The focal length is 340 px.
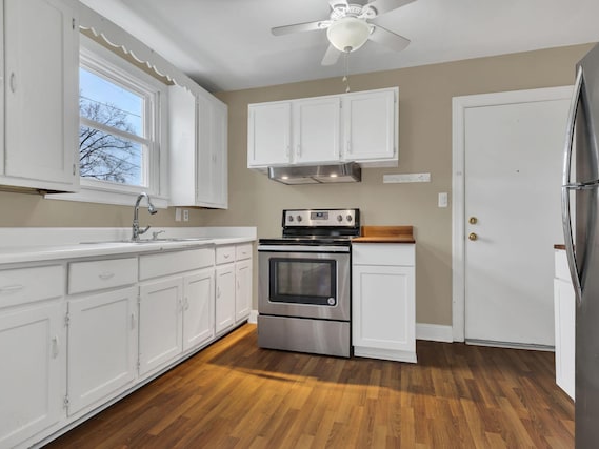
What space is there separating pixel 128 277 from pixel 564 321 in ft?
7.78

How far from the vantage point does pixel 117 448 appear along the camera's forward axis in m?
1.53

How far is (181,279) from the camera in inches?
93.5

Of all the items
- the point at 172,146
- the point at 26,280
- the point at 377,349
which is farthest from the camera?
the point at 172,146

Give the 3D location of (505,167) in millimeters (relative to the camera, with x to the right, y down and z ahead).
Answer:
(1730, -477, 2876)

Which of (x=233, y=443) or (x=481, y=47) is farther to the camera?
(x=481, y=47)

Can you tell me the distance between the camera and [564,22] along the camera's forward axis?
2433 millimetres

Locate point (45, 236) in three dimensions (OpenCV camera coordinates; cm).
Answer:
(-150, 7, 203)

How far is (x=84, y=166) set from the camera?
2387 millimetres

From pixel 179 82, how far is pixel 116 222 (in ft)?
4.03

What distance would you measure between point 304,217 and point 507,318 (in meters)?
1.95

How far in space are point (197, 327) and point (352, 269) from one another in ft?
4.05

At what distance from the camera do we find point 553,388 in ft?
6.88

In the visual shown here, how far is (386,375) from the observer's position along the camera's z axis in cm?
229

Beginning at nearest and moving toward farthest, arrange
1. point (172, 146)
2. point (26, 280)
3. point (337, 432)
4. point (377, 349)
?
1. point (26, 280)
2. point (337, 432)
3. point (377, 349)
4. point (172, 146)

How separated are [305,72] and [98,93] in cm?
174

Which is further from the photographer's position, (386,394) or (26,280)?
(386,394)

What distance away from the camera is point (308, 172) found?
2924 millimetres

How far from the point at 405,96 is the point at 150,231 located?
2561mm

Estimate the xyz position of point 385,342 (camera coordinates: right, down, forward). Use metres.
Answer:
(0.63, 0.86, 2.51)

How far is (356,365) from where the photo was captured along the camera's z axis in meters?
2.46

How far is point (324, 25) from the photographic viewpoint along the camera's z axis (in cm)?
199
